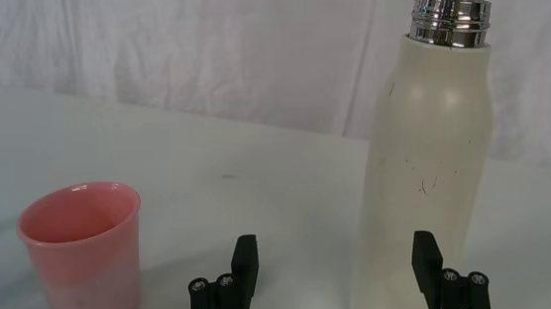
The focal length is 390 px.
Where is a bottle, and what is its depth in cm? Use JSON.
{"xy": [430, 135], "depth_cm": 19.9}
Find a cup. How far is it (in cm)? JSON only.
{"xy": [77, 232], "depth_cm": 27.3}
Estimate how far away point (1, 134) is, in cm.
52.3
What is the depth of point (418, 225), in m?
0.216
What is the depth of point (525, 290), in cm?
31.9
